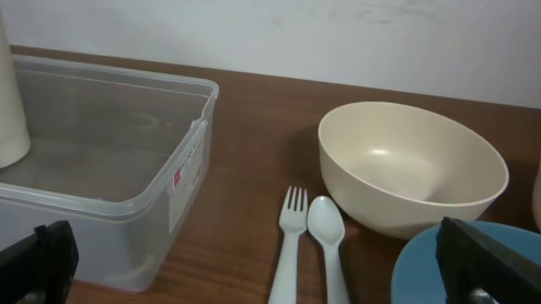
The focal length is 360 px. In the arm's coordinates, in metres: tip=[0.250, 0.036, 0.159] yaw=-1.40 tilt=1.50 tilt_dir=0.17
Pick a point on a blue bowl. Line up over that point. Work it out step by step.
Blue bowl: pixel (417, 284)
Where the gripper would land: below the picture
Gap right in the picture ≈ 0.116 m
Gap up in the picture ≈ 0.079 m
Picture right, in the arm's axes = (cos(yaw), sin(yaw)) = (cos(-1.40), sin(-1.40)) = (0.170, -0.985)
Picture up, in the arm's axes = (-sin(yaw), cos(yaw)) = (0.985, 0.170)
Move = gap right × picture right + gap up × picture up = 0.116 × (0.170, -0.985) + 0.079 × (0.985, 0.170) = (0.098, -0.101) m
Goal = tip + move = (0.250, 0.036) + (0.098, -0.101) = (0.348, -0.065) m
Distance to move = √(0.098² + (-0.101)²) = 0.141 m
Lined up before moving (within 0.02 m)? 0.141 ≥ 0.02, so no
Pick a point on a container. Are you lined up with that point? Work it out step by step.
Container: pixel (108, 175)
Where the gripper would land: below the picture
Gap right in the picture ≈ -0.140 m
Gap up in the picture ≈ 0.229 m
Picture right, in the arm's axes = (cos(yaw), sin(yaw)) = (cos(-1.40), sin(-1.40)) = (0.170, -0.985)
Picture up, in the arm's axes = (-sin(yaw), cos(yaw)) = (0.985, 0.170)
Move = gap right × picture right + gap up × picture up = -0.140 × (0.170, -0.985) + 0.229 × (0.985, 0.170) = (0.202, 0.177) m
Goal = tip + move = (0.250, 0.036) + (0.202, 0.177) = (0.452, 0.213) m
Distance to move = √(0.202² + 0.177²) = 0.269 m
Lined up (within 0.02 m)? 0.269 ≥ 0.02, so no
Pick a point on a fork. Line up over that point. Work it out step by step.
Fork: pixel (292, 214)
Where the gripper would land: below the picture
Gap right in the picture ≈ 0.050 m
Gap up in the picture ≈ 0.176 m
Picture right, in the arm's axes = (cos(yaw), sin(yaw)) = (cos(-1.40), sin(-1.40)) = (0.170, -0.985)
Picture up, in the arm's axes = (-sin(yaw), cos(yaw)) = (0.985, 0.170)
Move = gap right × picture right + gap up × picture up = 0.050 × (0.170, -0.985) + 0.176 × (0.985, 0.170) = (0.182, -0.019) m
Goal = tip + move = (0.250, 0.036) + (0.182, -0.019) = (0.432, 0.017) m
Distance to move = √(0.182² + (-0.019)²) = 0.183 m
Lined up before moving (within 0.02 m)? 0.183 ≥ 0.02, so no
